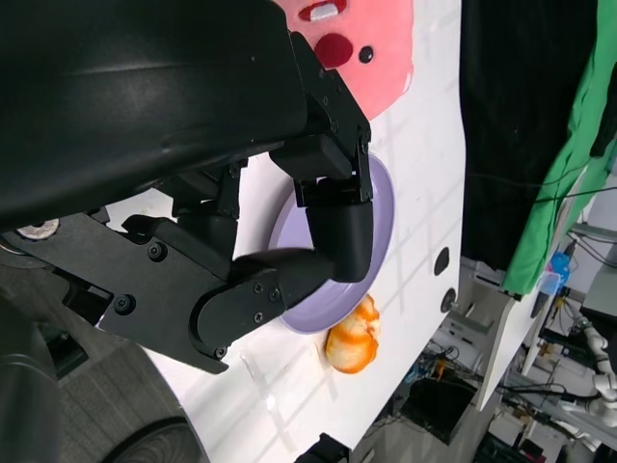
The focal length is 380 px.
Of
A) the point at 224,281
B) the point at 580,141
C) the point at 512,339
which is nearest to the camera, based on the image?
the point at 224,281

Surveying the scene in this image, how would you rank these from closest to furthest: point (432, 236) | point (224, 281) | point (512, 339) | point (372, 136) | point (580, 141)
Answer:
1. point (224, 281)
2. point (372, 136)
3. point (432, 236)
4. point (580, 141)
5. point (512, 339)

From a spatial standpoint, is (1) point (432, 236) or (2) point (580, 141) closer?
(1) point (432, 236)

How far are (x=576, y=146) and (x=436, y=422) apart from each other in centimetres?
268.1

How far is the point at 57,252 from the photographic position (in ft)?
0.23

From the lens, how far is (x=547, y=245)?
981mm

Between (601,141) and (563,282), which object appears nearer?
(601,141)

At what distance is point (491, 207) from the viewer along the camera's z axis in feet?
3.30

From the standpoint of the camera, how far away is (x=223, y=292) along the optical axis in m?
0.10

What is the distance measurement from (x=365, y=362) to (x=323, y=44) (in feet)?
1.33

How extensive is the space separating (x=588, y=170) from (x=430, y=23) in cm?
96.6

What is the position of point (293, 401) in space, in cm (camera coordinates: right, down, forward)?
(-2.6, 22.0, 49.3)

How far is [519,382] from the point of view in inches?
104.27

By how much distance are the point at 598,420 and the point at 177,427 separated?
2409 mm

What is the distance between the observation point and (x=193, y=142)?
68 mm

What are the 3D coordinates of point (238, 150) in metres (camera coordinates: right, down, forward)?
(-0.015, -0.016, 0.077)

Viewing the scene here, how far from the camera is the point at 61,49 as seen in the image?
2.13 inches

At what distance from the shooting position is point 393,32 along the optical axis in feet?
0.80

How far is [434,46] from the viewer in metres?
0.47

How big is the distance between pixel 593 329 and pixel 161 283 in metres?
2.79

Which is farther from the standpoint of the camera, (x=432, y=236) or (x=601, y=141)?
(x=601, y=141)

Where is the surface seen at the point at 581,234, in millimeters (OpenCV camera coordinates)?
(1100, 13, 1554)

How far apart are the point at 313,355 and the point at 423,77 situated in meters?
0.38
